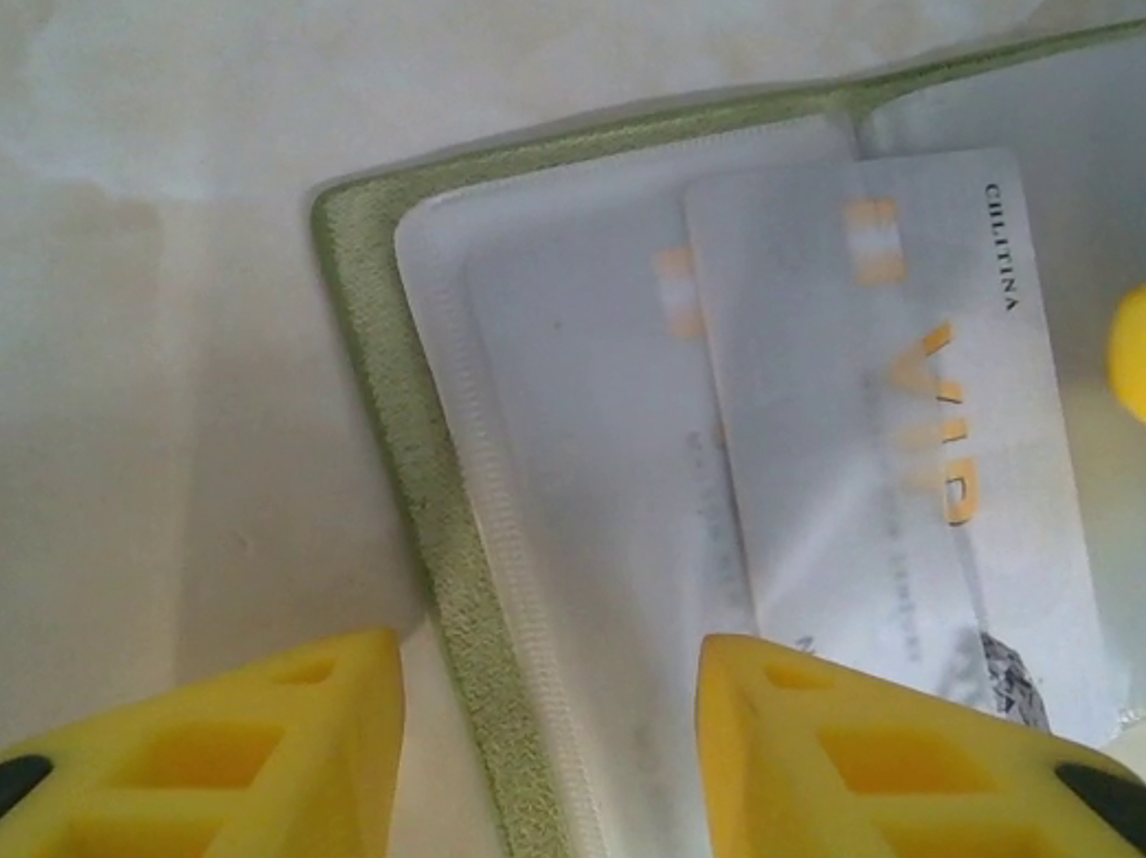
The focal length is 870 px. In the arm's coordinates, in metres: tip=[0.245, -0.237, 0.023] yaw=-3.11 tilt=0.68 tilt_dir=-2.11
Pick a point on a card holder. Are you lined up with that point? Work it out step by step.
Card holder: pixel (365, 321)
Going straight down, the gripper lands at: (526, 661)
Offset right in the picture ≈ -0.019 m
Offset up in the picture ≈ 0.040 m
Picture right, in the arm's axes = (cos(yaw), sin(yaw)) = (cos(-3.11), sin(-3.11)) = (-1.000, -0.032)
Picture up, in the arm's axes = (-sin(yaw), cos(yaw)) = (0.032, -1.000)
Move = offset right × picture right + offset up × picture up = -0.019 × (-1.000, -0.032) + 0.040 × (0.032, -1.000) = (0.020, -0.039) m
Goal = tip + move = (0.245, -0.237) + (0.020, -0.039) = (0.265, -0.276) m
Distance to move = √(0.020² + (-0.039)²) = 0.044 m
Lined up (within 0.02 m)? 0.044 ≥ 0.02, so no
